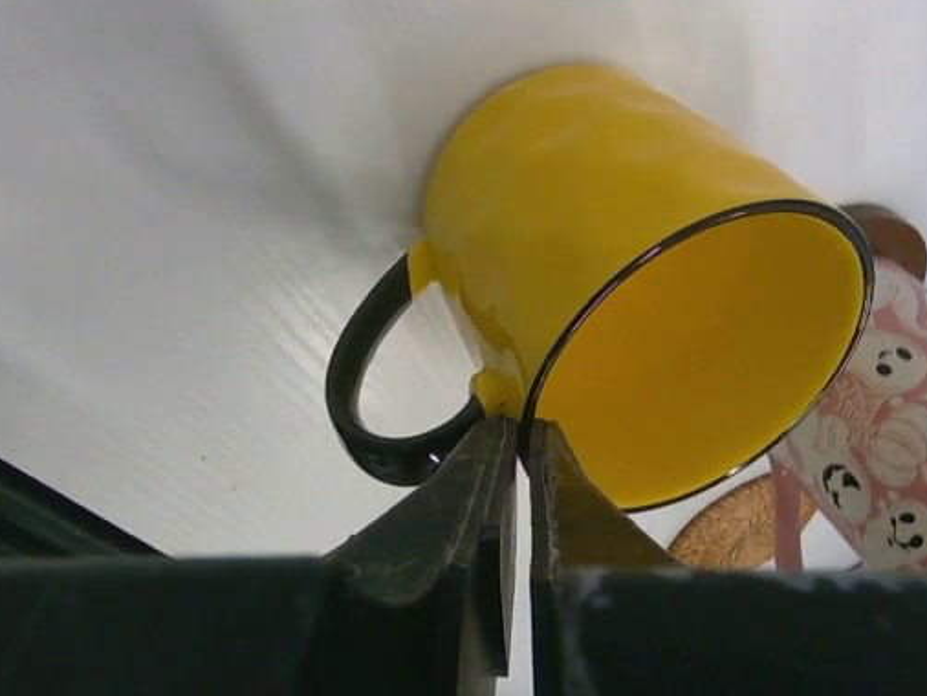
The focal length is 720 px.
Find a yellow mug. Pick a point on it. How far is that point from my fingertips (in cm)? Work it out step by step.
Where the fingertips would meet: pixel (529, 429), depth: about 15.0 cm
Yellow mug: pixel (660, 299), depth: about 20.3 cm
Ahead = object depth - fingertip depth = 20.3 - 15.0 = 5.3 cm
Right of the fingertips: about 3.5 cm
Down from the fingertips: about -3.1 cm
Straight-line distance = sqrt(ahead^2 + right^2 + down^2) = sqrt(5.3^2 + 3.5^2 + (-3.1)^2) = 7.1 cm
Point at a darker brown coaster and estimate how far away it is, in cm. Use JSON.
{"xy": [730, 535], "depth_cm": 41.6}
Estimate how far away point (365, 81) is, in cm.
17.0
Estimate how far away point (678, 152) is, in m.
0.14
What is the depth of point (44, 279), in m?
0.17
